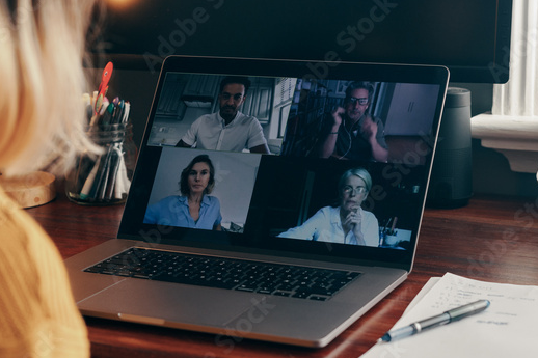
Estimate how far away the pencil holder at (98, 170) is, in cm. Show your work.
Edges: (97, 124), (97, 205)
Actual size across the view ~ 12.4 cm
Size in the image = 205 - 124 = 81 px
Focal length ~ 770 px
Distance = focal length * actual size / size in the image = 770 * 12.4 / 81 = 117.9 cm
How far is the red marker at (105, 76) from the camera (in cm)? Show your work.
Edges: (110, 61), (100, 96)
Actual size across the view ~ 5.8 cm
Size in the image = sqrt((110 - 100)**2 + (96 - 61)**2) = 36 px
Distance = focal length * actual size / size in the image = 770 * 5.8 / 36 = 124.1 cm
